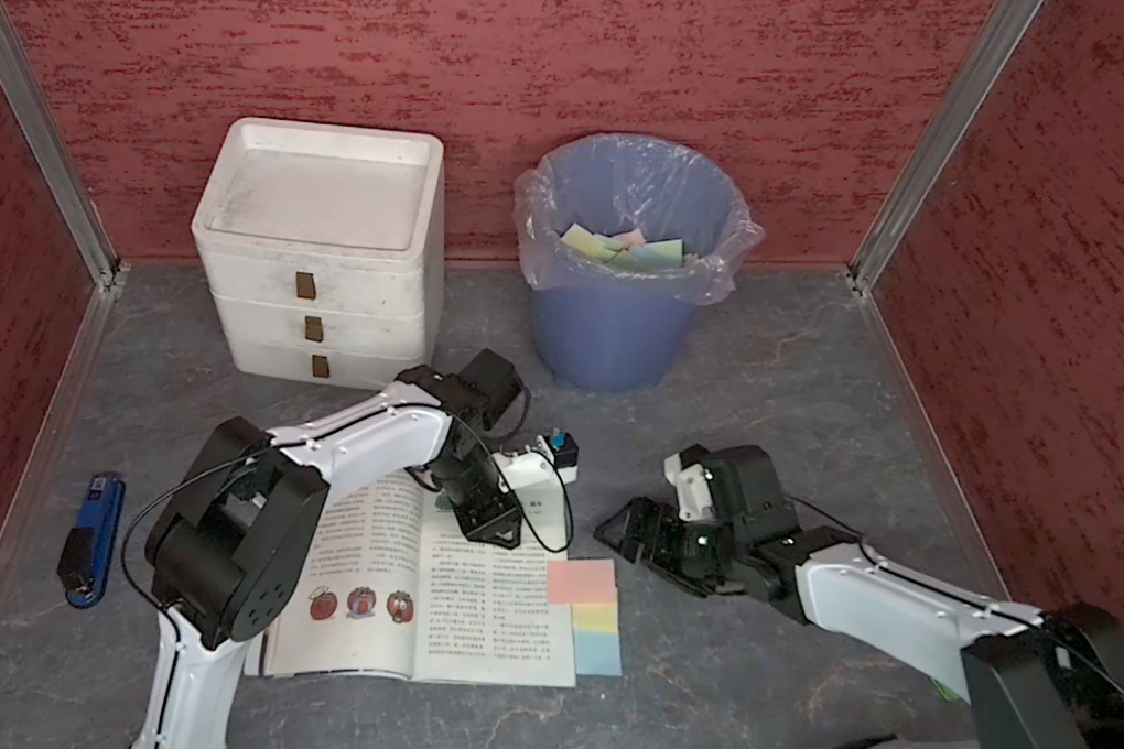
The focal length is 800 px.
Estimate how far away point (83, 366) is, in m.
1.146
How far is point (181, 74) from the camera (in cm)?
101.7
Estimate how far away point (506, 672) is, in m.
0.855
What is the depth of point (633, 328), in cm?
99.2
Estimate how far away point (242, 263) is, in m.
0.931
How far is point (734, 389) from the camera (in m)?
1.098
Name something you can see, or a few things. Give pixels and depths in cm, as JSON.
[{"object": "clear plastic bin liner", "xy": [611, 212], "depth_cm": 106.3}, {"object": "blue trash bin", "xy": [612, 329], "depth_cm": 98.3}, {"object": "discarded sticky notes pile", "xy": [627, 247], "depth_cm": 106.1}]
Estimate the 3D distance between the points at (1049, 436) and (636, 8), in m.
0.678
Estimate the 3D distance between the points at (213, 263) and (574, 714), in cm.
64.1
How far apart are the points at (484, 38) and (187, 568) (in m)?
0.710
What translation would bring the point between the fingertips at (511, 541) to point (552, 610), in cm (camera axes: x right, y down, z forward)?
4.3, 7.1, -2.3
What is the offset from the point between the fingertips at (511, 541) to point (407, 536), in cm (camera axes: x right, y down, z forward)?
-11.9, -0.5, 0.1
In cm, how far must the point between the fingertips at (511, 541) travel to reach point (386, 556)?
14.4
